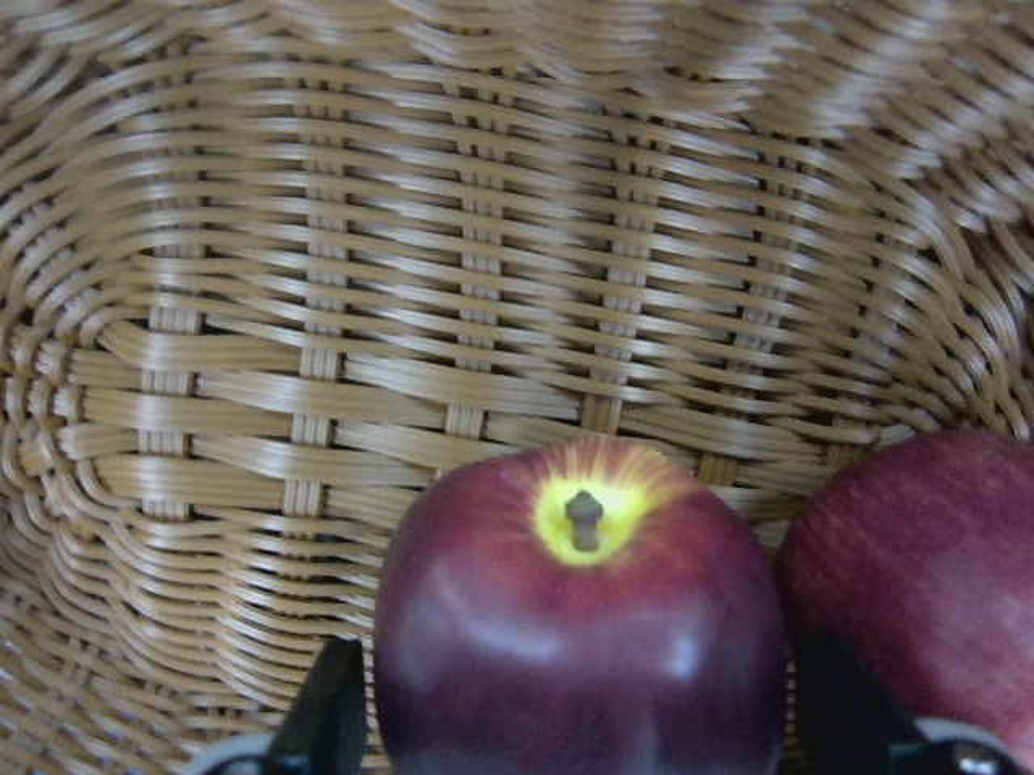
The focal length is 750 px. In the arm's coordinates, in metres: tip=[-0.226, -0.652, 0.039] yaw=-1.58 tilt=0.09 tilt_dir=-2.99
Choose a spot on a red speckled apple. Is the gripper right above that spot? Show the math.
Red speckled apple: at (579, 617)
Spot straight below the gripper: (565, 593)
Offset right in the image ≈ -0.002 m
Offset up in the image ≈ 0.027 m, after correcting for the viewing angle (in raw pixels, the point is below the landing spot)
Image right, in the arm's axes = (cos(yaw), sin(yaw)) = (cos(-1.58), sin(-1.58)) = (-0.009, -1.000)
Image up, in the arm's axes = (-sin(yaw), cos(yaw)) = (1.000, -0.009)
Move = offset right × image right + offset up × image up = -0.002 × (-0.009, -1.000) + 0.027 × (1.000, -0.009) = (0.027, 0.002) m
New position = tip + move = (-0.226, -0.652) + (0.027, 0.002) = (-0.199, -0.650) m
Length of the move = √(0.027² + 0.002²) = 0.027 m
Lined up (within 0.02 m)? 0.027 ≥ 0.02, so no
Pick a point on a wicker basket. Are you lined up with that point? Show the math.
Wicker basket: at (335, 251)
Spot straight below the gripper: (565, 593)
Offset right in the image ≈ -0.050 m
Offset up in the image ≈ 0.087 m
Image right, in the arm's axes = (cos(yaw), sin(yaw)) = (cos(-1.58), sin(-1.58)) = (-0.009, -1.000)
Image up, in the arm's axes = (-sin(yaw), cos(yaw)) = (1.000, -0.009)
Move = offset right × image right + offset up × image up = -0.050 × (-0.009, -1.000) + 0.087 × (1.000, -0.009) = (0.087, 0.049) m
New position = tip + move = (-0.226, -0.652) + (0.087, 0.049) = (-0.139, -0.603) m
Length of the move = √(0.087² + 0.049²) = 0.100 m
Lined up (within 0.02 m)? 0.100 ≥ 0.02, so no
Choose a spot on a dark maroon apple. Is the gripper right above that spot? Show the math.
Dark maroon apple: at (907, 561)
Spot straight below the gripper: (565, 593)
Offset right in the image ≈ 0.057 m
Offset up in the image ≈ 0.032 m
Image right, in the arm's axes = (cos(yaw), sin(yaw)) = (cos(-1.58), sin(-1.58)) = (-0.009, -1.000)
Image up, in the arm's axes = (-sin(yaw), cos(yaw)) = (1.000, -0.009)
Move = offset right × image right + offset up × image up = 0.057 × (-0.009, -1.000) + 0.032 × (1.000, -0.009) = (0.031, -0.057) m
New position = tip + move = (-0.226, -0.652) + (0.031, -0.057) = (-0.195, -0.709) m
Length of the move = √(0.031² + (-0.057)²) = 0.065 m
Lined up (within 0.02 m)? 0.065 ≥ 0.02, so no
